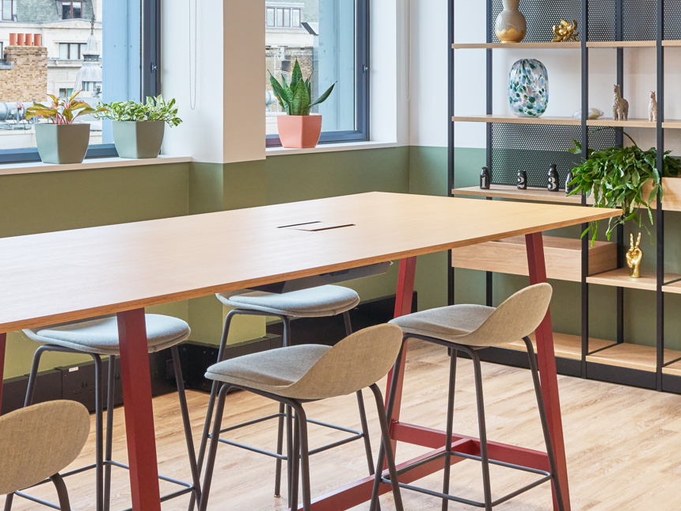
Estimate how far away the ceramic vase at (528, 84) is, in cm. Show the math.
Edge pixels: (527, 58), (527, 116)
Actual span: about 31.7 cm
Span in the image = 116 - 58 = 58 px
Focal length: about 1200 px
Distance from the camera = focal length * actual span / span in the image = 1200 * 31.7 / 58 = 655.9 cm
